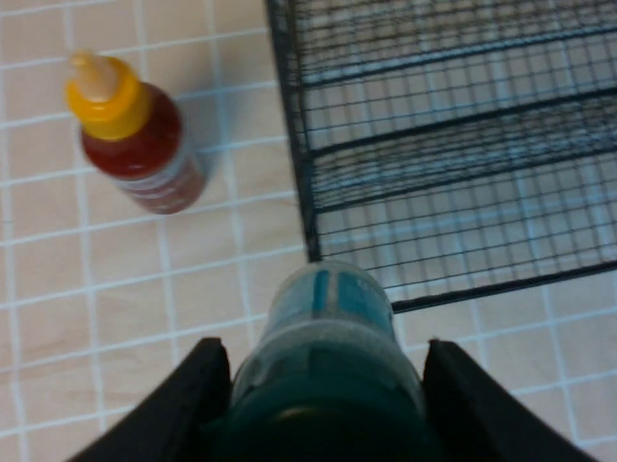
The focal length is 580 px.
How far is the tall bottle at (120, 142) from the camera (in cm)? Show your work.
Real span ≈ 5.0 cm
Opposite edges: (97, 169), (164, 93)
Span in pixels = √((164 - 97)² + (169 - 93)²) = 101 px
Depth = focal length × real span / span in pixels = 580 × 5.0 / 101 = 28.7 cm
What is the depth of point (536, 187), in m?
0.391
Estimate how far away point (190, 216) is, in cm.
37.8
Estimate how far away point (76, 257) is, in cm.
37.1
